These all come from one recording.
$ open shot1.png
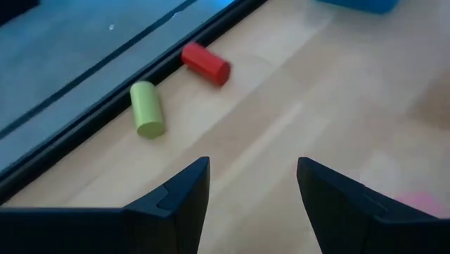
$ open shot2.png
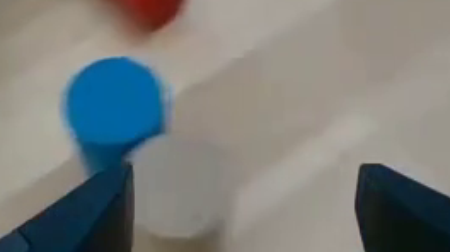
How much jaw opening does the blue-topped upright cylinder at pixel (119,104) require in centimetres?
2.8
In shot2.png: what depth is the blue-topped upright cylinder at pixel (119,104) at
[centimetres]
15.7
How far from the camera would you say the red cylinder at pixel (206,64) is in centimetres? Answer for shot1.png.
26.9
